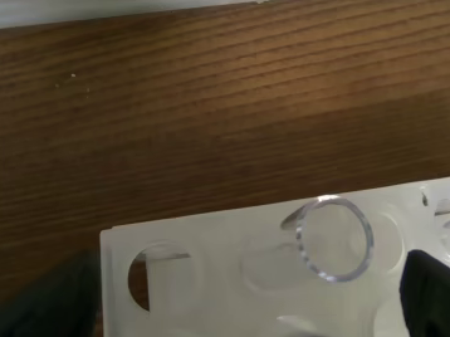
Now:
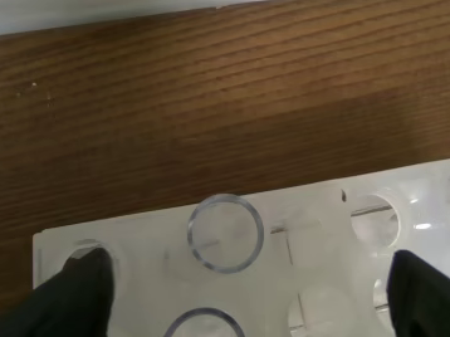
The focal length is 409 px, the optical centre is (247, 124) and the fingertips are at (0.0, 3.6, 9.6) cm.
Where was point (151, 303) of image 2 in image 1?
[231, 312]
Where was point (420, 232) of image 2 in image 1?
out of view
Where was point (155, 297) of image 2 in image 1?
[234, 305]
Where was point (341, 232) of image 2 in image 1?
[422, 237]
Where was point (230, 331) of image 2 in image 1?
out of view
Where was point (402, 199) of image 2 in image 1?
out of view
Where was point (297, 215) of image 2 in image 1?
[375, 219]
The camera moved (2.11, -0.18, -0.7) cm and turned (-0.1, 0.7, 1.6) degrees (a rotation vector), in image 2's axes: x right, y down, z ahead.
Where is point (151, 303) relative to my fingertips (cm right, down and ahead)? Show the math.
In image 1: (231, 312)
Lens distortion: small
Without the rotation = (231, 312) rotated by (0.1, -0.7, -1.6) degrees = (231, 312)
Shift in x = 231 - 151 = 80 px
Pixels from centre = 231 - 247 = -16 px
Depth = (focal length · move right - pixels from centre · move ahead) / shift = (409 · 2.11 - (-16) · (-0.7)) / 80 = (862.99 - 11.2) / 80 = 851.79 / 80 = 10.6 cm
Right of the camera = (x - centre x) · depth / focal length = (151 - 247) · 10.6 / 409 = -2.5 cm
Down from the camera = (y - centre y) · depth / focal length = (303 - 124) · 10.6 / 409 = 4.6 cm
Offset = (right, down, depth) - fingertips = (-2.5, 4.6, 10.6) - (0.0, 3.6, 9.6) = (-2.5, 1.0, 1.0) cm
Between the fingers? maybe
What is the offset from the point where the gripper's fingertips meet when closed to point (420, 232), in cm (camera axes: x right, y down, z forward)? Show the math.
In image 1: out of view, so can't triangulate
Estimated depth ≈ 12.8 cm
Right of the camera = (x - centre x) · depth / focal length = (420 - 247) · 12.8 / 409 = 5.4 cm
Down from the camera = (y - centre y) · depth / focal length = (232 - 124) · 12.8 / 409 = 3.4 cm
Offset = (right, down, depth) - fingertips = (5.4, 3.4, 12.8) - (0.0, 3.6, 9.6) = (5.4, -0.2, 3.2) cm
Between the fingers? no
